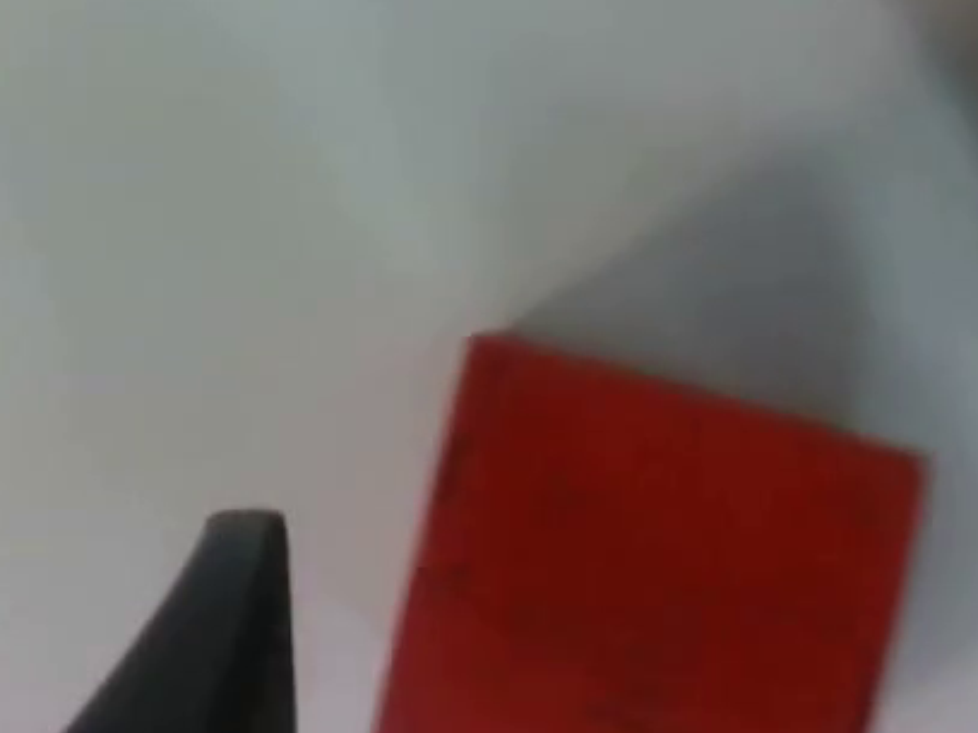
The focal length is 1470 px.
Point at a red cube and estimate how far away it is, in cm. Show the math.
Pixel: (662, 573)
Endpoints: (423, 541), (885, 653)
Apparent size = √((885 − 423)² + (653 − 541)²) = 475 px
Real size ≈ 4.9 cm
Distance from the camera = focal length × real size ÷ apparent size = 1470 × 4.9 ÷ 475 = 15.2 cm
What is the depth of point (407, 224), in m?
0.216
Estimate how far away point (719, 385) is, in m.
0.205
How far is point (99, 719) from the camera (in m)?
0.087
